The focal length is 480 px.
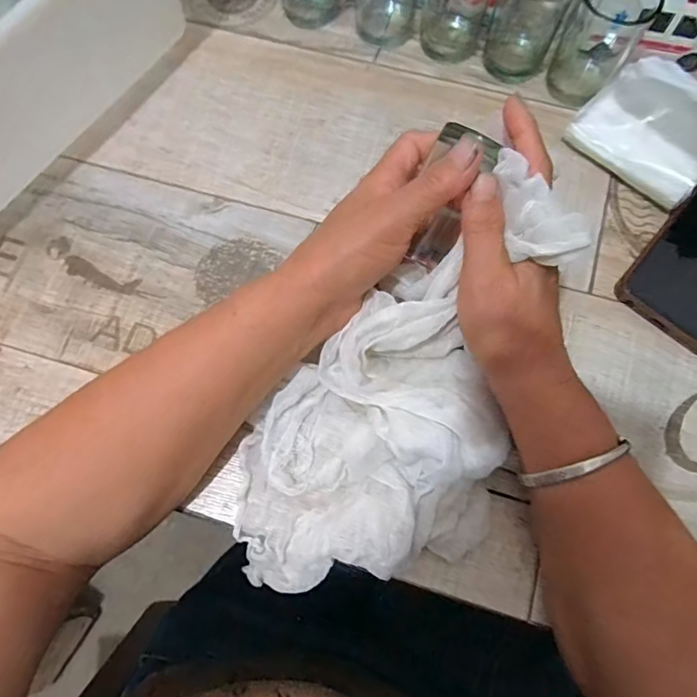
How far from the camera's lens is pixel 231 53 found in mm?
399

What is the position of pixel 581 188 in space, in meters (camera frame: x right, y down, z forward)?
(0.174, -0.118, 0.360)

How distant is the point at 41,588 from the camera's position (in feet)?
0.771

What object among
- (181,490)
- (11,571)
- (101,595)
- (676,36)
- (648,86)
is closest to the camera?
(11,571)

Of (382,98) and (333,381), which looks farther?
(382,98)

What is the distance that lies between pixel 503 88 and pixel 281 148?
0.594ft

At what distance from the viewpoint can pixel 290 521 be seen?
29.2 centimetres

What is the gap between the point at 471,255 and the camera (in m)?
0.246

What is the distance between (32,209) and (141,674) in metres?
0.389

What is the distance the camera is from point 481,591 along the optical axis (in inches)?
11.26

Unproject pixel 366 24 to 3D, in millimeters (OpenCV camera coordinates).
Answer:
(15, -265, 401)

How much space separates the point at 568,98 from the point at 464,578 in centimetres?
37.2

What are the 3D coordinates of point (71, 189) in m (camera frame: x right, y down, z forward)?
(-0.209, -0.120, 0.371)

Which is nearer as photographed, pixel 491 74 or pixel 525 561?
pixel 525 561

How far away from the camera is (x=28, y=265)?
35.4 cm

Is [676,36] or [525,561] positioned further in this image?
[676,36]

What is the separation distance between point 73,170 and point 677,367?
0.458 m

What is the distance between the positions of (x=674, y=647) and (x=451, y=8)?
45.4 cm

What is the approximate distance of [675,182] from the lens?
336mm

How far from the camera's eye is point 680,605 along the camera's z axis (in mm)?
222

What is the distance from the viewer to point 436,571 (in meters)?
0.286

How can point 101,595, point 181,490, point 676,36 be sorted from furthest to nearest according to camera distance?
point 101,595
point 676,36
point 181,490

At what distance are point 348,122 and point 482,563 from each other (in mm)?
330
